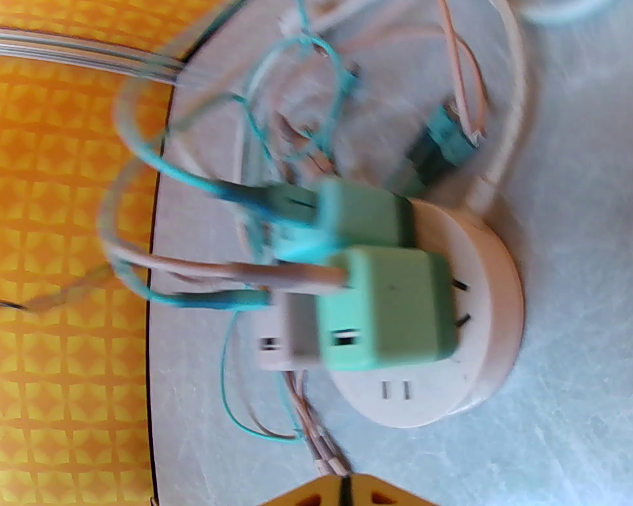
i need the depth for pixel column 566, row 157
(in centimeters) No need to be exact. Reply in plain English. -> Seen from the camera, pixel column 566, row 157 lies at a depth of 15 cm.
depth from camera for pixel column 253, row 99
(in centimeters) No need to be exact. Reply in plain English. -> The distance between the lens and pixel column 253, row 99 is 38 cm.
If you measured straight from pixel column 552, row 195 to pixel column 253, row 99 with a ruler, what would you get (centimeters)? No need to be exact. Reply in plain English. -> The straight-line distance between pixel column 552, row 195 and pixel column 253, row 99 is 30 cm.
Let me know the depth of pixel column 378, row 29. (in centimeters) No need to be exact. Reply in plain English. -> From the lens, pixel column 378, row 29 is about 25 cm away.
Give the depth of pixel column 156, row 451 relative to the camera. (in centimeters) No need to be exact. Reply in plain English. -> The distance from the camera to pixel column 156, row 451 comes out to 57 cm.
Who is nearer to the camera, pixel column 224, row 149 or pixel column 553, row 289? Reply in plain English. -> Checking pixel column 224, row 149 against pixel column 553, row 289, the one with less depth is pixel column 553, row 289.
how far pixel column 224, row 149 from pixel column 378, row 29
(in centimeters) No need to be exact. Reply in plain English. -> Straight-line distance, pixel column 224, row 149 to pixel column 378, row 29: 22 cm.
